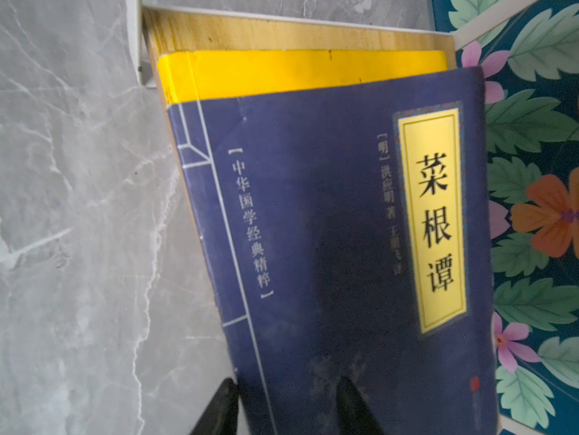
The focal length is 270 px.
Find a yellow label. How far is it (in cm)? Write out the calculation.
Pixel: (430, 149)
Opposite edges: (427, 113), (448, 320)
Apparent span = sqrt((448 - 427)^2 + (320 - 113)^2) = 208 px
Real span ≈ 9.2 cm
Depth = focal length * real span / apparent span = 270 * 9.2 / 208 = 11.9 cm
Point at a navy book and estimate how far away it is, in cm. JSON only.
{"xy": [336, 181], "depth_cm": 10.5}
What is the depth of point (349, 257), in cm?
11.0
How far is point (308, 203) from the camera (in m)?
0.101
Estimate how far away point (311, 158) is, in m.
0.099
